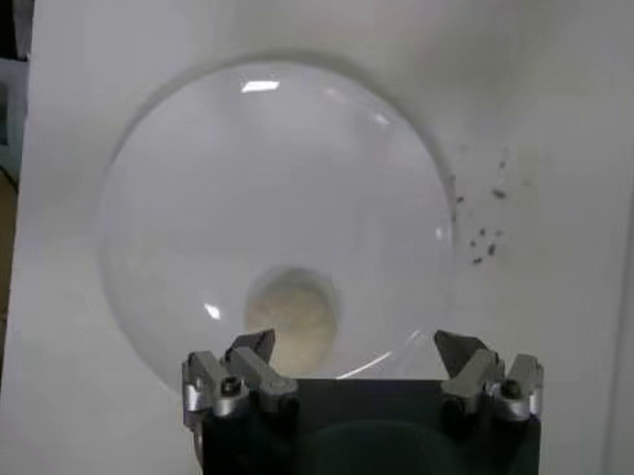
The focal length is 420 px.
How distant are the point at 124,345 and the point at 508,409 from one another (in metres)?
0.35

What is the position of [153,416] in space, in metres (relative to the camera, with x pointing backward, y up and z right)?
(-0.397, -0.166, -0.152)

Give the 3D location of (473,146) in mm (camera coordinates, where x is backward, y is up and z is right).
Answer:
(-411, 90, 155)

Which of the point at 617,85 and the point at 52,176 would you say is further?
the point at 617,85

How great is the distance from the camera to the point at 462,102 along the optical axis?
1.342ft

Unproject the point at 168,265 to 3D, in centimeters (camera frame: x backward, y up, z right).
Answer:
(-38.7, -2.5, -13.3)

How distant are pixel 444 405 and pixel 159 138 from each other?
319 mm

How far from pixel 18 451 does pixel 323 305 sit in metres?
0.30

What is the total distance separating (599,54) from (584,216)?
0.17 m

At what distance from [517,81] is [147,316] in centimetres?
41.8

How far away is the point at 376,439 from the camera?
133 mm

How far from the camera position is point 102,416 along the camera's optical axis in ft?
1.29

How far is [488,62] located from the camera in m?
0.41

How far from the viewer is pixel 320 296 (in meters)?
0.40

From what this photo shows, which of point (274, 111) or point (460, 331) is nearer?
point (274, 111)

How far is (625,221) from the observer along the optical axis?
0.43 meters

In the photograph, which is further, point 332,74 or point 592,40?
point 592,40

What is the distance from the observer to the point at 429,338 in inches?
15.68

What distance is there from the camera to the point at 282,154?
1.284ft

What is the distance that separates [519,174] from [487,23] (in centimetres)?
15.2

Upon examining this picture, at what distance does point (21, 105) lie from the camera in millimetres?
860
